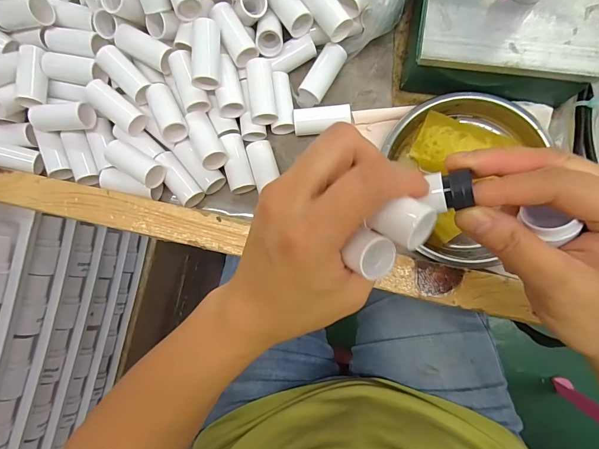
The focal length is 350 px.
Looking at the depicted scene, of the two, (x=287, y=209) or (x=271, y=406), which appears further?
(x=271, y=406)

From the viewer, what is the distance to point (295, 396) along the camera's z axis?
0.36 meters

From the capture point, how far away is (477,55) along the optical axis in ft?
0.80

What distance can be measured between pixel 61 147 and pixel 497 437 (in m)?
0.48

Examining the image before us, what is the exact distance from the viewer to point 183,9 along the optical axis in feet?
0.84

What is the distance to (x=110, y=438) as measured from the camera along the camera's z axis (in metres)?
0.22

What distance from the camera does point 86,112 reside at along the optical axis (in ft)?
0.91

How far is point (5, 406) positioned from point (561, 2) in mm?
559

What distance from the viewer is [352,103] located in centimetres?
29.5

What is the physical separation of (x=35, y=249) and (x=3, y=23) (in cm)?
19.3

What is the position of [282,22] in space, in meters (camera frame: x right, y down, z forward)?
(-0.014, -0.161, 0.275)

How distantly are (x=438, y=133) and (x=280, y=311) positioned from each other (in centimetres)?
19.4

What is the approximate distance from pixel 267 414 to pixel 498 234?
0.962 ft

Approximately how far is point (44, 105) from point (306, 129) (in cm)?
21.4

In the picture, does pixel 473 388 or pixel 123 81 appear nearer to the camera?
pixel 123 81

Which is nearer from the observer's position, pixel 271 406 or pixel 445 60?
pixel 445 60

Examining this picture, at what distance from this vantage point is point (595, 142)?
0.819ft

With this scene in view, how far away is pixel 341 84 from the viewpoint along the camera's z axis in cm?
29.8

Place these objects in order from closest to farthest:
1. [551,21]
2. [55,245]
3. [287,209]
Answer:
1. [287,209]
2. [551,21]
3. [55,245]

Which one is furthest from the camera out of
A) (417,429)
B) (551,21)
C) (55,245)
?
(55,245)

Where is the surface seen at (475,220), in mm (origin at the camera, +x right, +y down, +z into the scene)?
(87, -2, 172)

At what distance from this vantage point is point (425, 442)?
29.4 centimetres

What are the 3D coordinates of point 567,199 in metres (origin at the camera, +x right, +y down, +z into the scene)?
(0.119, -0.011, 0.156)
